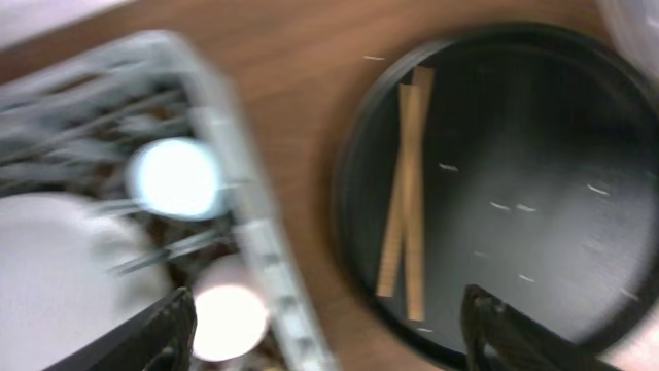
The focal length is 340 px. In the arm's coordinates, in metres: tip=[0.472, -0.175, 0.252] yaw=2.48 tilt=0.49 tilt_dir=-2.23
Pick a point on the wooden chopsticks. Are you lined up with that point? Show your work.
Wooden chopsticks: at (405, 206)
Going straight down, the gripper lands at: (328, 228)
Offset right in the image: about 0.079 m
Offset up in the image: about 0.024 m
Image right, in the arm's axes = (cos(yaw), sin(yaw)) = (cos(2.48), sin(2.48)) = (-0.789, 0.614)
Image up, in the arm's axes = (-sin(yaw), cos(yaw)) = (-0.614, -0.789)
Move = offset right * image right + offset up * image up = 0.079 * (-0.789, 0.614) + 0.024 * (-0.614, -0.789) = (-0.077, 0.030) m
New position = tip + move = (0.472, -0.175) + (-0.077, 0.030) = (0.395, -0.145) m
Length of the move = sqrt((-0.077)^2 + 0.030^2) = 0.083 m
Lined up (within 0.02 m)? 0.083 >= 0.02, so no
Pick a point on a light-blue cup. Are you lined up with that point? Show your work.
Light-blue cup: at (176, 177)
Going straight down, the gripper lands at: (328, 228)
Offset right in the image: about -0.113 m
Offset up in the image: about 0.045 m
Image right, in the arm's axes = (cos(yaw), sin(yaw)) = (cos(2.48), sin(2.48)) = (-0.789, 0.614)
Image up, in the arm's axes = (-sin(yaw), cos(yaw)) = (-0.614, -0.789)
Move = offset right * image right + offset up * image up = -0.113 * (-0.789, 0.614) + 0.045 * (-0.614, -0.789) = (0.062, -0.105) m
New position = tip + move = (0.472, -0.175) + (0.062, -0.105) = (0.534, -0.280) m
Length of the move = sqrt(0.062^2 + (-0.105)^2) = 0.122 m
Lined up (within 0.02 m)? 0.122 >= 0.02, so no
